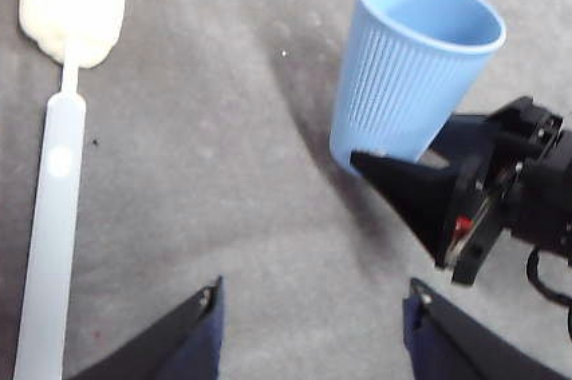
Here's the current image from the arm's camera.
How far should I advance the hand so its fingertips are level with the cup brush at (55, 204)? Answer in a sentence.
The approach-axis offset between the TCP and the cup brush at (55, 204) is 6.0 in.

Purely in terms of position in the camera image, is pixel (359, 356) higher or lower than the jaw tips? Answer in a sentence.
Pixel (359, 356) is lower in the camera image.

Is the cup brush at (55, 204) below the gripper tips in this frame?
No.

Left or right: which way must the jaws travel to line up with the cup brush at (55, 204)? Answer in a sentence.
In this image, the cup brush at (55, 204) sits on the gripper's left.

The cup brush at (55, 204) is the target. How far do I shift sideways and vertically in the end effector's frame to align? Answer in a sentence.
To line the gripper up with the cup brush at (55, 204) in its own frame, it should move 4.9 in left and 1.7 in down.

